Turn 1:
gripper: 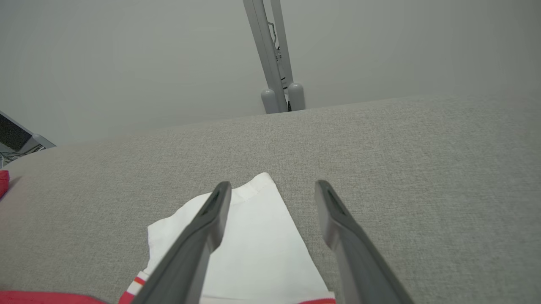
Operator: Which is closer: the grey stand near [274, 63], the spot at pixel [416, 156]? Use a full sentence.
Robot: For the grey stand near [274, 63] versus the spot at pixel [416, 156], closer to the camera is the spot at pixel [416, 156].
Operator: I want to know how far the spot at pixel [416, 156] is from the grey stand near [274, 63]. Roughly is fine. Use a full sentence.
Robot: The segment joining the spot at pixel [416, 156] and the grey stand near [274, 63] has a length of 40 centimeters.
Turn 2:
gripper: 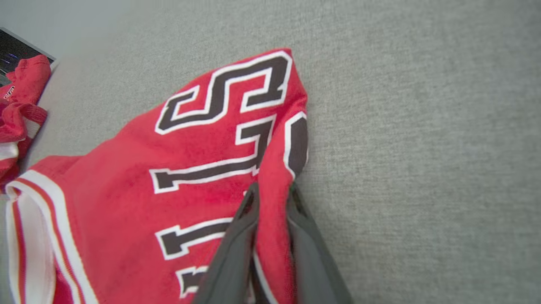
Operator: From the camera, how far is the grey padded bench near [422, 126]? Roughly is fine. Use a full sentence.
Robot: In camera coordinates, the grey padded bench near [422, 126] has a depth of 9 centimeters.
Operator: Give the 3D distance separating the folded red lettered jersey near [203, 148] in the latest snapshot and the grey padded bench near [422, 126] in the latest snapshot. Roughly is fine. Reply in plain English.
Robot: Straight-line distance, the folded red lettered jersey near [203, 148] in the latest snapshot to the grey padded bench near [422, 126] in the latest snapshot: 10 centimeters.
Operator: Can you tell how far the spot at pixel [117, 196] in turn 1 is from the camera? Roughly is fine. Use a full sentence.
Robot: The camera is separated from the spot at pixel [117, 196] in turn 1 by 25 centimeters.
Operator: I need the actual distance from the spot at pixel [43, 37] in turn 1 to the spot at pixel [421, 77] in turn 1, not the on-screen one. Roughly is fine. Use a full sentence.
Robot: The estimated distance from the spot at pixel [421, 77] in turn 1 to the spot at pixel [43, 37] in turn 1 is 92 centimeters.
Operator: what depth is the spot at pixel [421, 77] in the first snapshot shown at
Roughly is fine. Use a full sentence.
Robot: The camera sees the spot at pixel [421, 77] in the first snapshot shown at a depth of 49 centimeters.
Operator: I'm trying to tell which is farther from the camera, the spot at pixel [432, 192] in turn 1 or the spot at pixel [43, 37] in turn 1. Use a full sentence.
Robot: Checking the spot at pixel [432, 192] in turn 1 against the spot at pixel [43, 37] in turn 1, the farther from the camera turns out to be the spot at pixel [43, 37] in turn 1.
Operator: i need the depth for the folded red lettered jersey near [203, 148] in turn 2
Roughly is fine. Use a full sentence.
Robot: The folded red lettered jersey near [203, 148] in turn 2 lies at roughly 9 centimeters from the camera.
